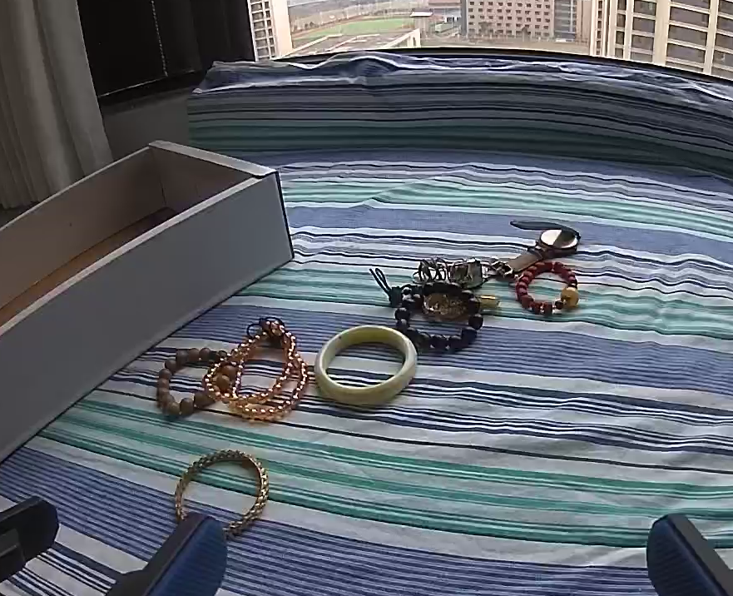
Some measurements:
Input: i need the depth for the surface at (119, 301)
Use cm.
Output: 40.1 cm
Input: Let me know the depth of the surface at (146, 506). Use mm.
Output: 302 mm
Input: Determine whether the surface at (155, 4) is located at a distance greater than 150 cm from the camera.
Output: no
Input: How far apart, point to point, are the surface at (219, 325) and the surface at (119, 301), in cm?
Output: 9.6 cm
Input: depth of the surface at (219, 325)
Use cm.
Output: 45.2 cm
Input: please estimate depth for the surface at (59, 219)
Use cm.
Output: 59.1 cm
